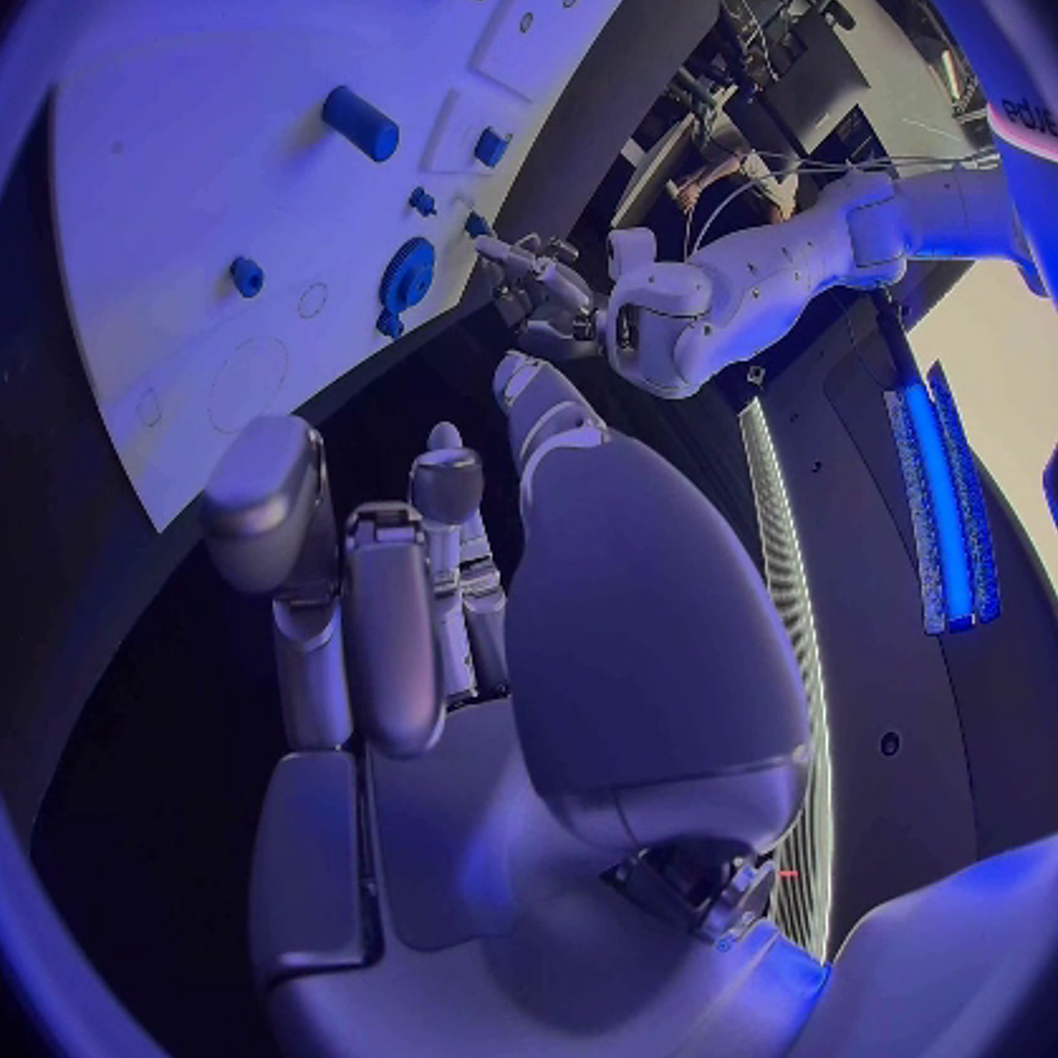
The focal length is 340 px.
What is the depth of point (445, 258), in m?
0.316
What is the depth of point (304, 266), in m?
0.154
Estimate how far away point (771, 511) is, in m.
2.123
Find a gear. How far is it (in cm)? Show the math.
Pixel: (407, 276)
Edge pixels: (381, 331), (426, 240)
Size in pixels = √((426 - 381)² + (331 - 240)²) = 102 px
True size ≈ 7.5 cm
Distance from the camera = focal length · true size / size in pixels = 340 · 7.5 / 102 = 25.0 cm
